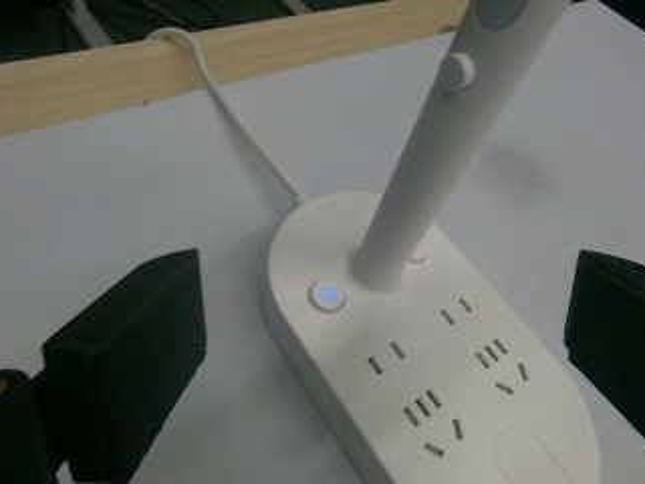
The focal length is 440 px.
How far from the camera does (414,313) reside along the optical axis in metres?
0.197

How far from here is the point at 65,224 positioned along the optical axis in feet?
0.747

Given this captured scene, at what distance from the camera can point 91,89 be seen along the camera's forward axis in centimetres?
31.2

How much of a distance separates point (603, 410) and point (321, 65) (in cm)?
30.0

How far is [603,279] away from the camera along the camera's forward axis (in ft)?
0.267

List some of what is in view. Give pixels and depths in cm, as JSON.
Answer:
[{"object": "stem", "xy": [432, 152], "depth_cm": 13.6}, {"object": "wooden strip", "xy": [119, 69], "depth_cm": 33.0}]

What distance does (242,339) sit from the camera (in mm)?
210

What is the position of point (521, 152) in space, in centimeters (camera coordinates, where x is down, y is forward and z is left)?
(-7.0, 33.2, -15.5)

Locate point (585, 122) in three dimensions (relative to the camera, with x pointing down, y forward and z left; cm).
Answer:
(-10.7, 37.5, -23.4)

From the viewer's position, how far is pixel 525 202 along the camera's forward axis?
301 millimetres

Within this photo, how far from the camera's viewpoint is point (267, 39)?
385mm

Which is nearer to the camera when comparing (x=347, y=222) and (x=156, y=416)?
(x=156, y=416)

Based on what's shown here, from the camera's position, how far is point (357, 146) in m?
0.302

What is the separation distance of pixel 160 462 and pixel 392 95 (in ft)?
0.942

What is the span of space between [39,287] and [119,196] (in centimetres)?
6.1

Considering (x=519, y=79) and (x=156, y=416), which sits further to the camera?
(x=519, y=79)

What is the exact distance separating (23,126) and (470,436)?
1.013 ft

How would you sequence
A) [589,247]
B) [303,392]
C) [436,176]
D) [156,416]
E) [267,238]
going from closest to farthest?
[156,416]
[436,176]
[303,392]
[267,238]
[589,247]
